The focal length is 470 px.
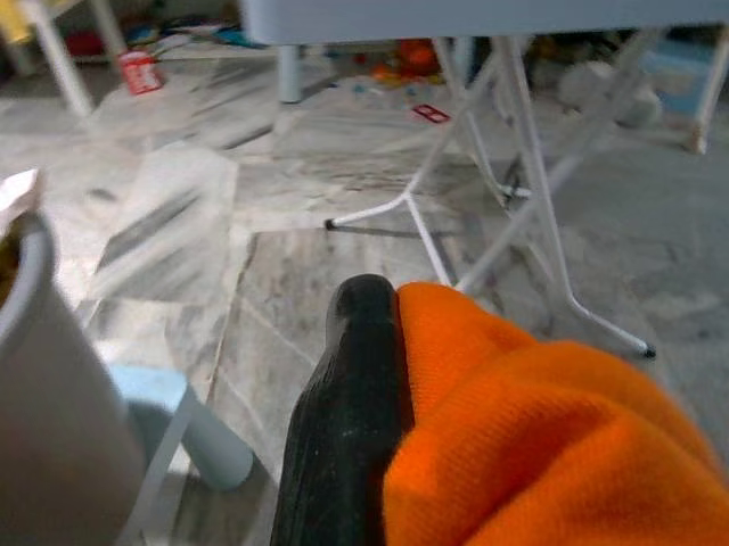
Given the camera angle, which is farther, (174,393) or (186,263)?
(186,263)

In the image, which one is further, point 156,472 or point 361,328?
point 156,472

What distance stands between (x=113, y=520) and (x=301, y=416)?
50.8 cm

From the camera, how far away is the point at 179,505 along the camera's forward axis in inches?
29.11

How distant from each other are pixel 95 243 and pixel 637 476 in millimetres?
1323

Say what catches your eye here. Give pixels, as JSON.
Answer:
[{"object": "orange cloth", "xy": [535, 451]}]

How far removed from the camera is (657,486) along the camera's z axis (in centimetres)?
6.1

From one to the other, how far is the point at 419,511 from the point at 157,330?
40.58 inches

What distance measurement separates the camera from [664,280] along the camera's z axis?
107.9 centimetres

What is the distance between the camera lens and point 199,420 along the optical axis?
2.086ft

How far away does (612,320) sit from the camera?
3.260 feet

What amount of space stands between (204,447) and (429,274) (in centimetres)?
61.6

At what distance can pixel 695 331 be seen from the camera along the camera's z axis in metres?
0.976

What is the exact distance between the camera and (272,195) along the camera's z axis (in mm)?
1275

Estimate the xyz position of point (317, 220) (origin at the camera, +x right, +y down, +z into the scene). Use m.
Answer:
(-0.131, -0.137, 1.204)

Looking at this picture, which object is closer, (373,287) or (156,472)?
(373,287)

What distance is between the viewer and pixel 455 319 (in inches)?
2.99

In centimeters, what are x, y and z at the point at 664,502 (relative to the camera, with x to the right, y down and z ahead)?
(3.9, 3.0, 6.1)
